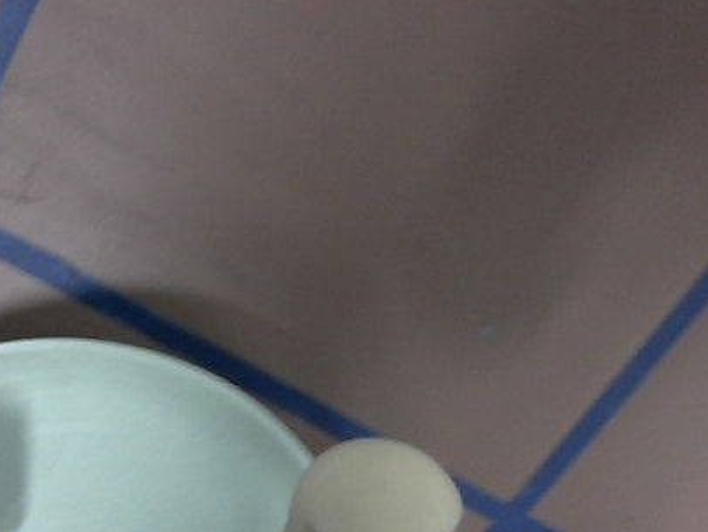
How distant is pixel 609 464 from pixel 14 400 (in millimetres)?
220

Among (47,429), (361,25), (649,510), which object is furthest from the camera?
(649,510)

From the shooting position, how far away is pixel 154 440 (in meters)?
0.287

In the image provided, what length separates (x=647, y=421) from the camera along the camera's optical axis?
0.994 feet

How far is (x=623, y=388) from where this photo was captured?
0.977 feet

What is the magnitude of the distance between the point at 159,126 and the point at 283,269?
6.2 centimetres

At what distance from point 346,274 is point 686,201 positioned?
0.116m

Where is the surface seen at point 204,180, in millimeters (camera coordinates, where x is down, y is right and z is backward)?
(-28, -48, -260)

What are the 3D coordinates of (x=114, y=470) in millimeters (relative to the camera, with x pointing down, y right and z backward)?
(75, -88, -289)

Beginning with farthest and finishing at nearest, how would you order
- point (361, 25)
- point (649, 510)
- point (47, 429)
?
1. point (649, 510)
2. point (47, 429)
3. point (361, 25)

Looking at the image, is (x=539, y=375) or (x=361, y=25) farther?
(x=539, y=375)

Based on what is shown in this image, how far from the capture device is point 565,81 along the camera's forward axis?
0.260 meters

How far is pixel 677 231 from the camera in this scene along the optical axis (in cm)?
28.0

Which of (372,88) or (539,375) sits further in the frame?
(539,375)

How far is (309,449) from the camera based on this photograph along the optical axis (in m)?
0.295

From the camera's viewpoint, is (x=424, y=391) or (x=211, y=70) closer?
(x=211, y=70)

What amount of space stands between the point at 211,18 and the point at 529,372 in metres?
0.162

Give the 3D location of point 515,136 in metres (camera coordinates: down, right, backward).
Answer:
(-0.041, 0.052, -0.265)

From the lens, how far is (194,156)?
0.258 metres

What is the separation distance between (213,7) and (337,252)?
8.6 centimetres

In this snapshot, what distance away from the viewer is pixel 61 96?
0.814ft

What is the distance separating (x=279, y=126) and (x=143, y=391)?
0.339ft

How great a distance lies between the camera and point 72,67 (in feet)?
0.806
